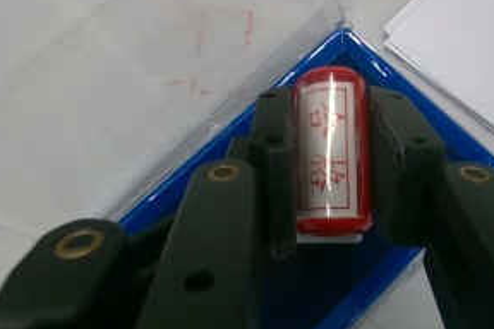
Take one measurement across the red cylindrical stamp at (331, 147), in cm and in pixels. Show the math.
Actual span ≈ 4.8 cm
Opposite edges: (329, 67), (334, 235)
Apparent span = sqrt((334 - 329)^2 + (235 - 67)^2) = 168 px
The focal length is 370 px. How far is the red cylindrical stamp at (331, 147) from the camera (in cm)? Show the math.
Depth = focal length * actual span / apparent span = 370 * 4.8 / 168 = 10.6 cm
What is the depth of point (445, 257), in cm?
7.9
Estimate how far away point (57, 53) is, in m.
0.171
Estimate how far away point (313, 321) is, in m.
0.126
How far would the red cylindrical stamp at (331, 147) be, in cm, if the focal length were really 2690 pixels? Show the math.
Depth = focal length * actual span / apparent span = 2690 * 4.8 / 168 = 76.9 cm
